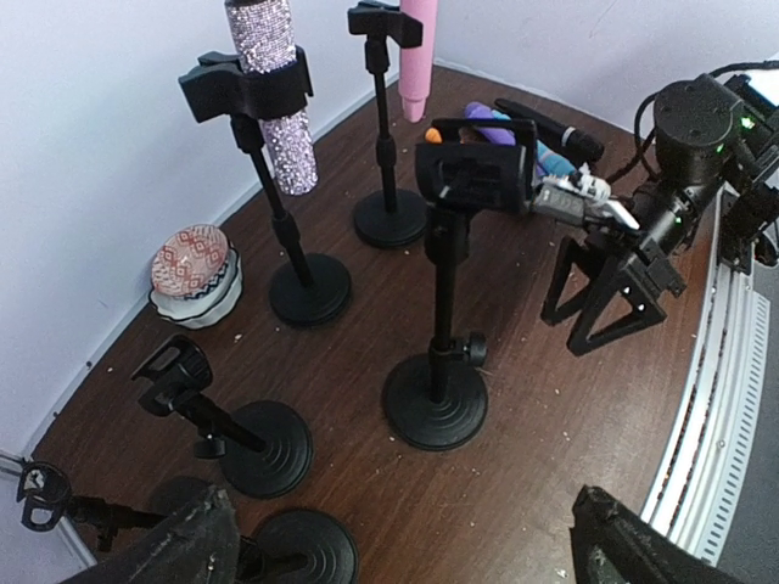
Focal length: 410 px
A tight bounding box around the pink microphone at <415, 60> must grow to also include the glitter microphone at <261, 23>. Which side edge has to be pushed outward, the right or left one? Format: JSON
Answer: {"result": "left"}
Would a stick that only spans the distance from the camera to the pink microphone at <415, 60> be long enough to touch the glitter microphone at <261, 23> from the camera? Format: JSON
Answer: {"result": "yes"}
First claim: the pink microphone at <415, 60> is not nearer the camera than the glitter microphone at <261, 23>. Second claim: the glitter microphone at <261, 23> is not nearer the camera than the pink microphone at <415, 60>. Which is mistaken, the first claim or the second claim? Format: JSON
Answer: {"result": "the second claim"}
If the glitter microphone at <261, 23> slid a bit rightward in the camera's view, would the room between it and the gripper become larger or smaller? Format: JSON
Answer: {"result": "smaller"}
